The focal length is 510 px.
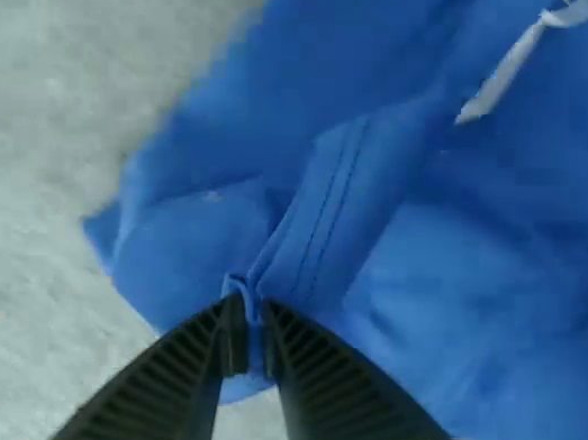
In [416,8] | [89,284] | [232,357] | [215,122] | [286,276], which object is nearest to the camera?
[232,357]

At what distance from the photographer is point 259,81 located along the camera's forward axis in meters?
0.205

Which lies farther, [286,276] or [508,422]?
[508,422]

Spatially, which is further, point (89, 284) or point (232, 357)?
point (89, 284)

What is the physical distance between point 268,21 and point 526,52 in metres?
0.097

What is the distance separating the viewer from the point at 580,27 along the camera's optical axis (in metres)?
0.181

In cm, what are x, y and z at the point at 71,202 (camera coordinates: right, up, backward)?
(-11.2, 0.9, -25.2)

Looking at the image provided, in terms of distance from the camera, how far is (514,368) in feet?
0.656

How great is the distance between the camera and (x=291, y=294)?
0.155m

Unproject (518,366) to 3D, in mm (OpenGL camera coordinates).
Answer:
(87, -57, -199)

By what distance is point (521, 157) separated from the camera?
19.5 centimetres

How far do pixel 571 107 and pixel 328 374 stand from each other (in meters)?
0.146

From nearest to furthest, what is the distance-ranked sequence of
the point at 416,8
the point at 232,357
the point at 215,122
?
1. the point at 232,357
2. the point at 416,8
3. the point at 215,122

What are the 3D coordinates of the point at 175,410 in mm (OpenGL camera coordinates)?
(-21, -34, -90)

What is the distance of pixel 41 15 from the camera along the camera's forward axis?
9.37 inches

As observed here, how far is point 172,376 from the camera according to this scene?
9.8 cm

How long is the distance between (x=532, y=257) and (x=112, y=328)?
200 millimetres

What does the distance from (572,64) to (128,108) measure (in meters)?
0.185

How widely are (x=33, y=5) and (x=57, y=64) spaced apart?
1.16 inches

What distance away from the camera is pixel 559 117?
0.189 m

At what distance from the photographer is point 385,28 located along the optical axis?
0.195 metres

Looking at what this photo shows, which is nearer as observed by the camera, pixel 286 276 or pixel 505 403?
pixel 286 276

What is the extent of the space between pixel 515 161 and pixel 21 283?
246 millimetres
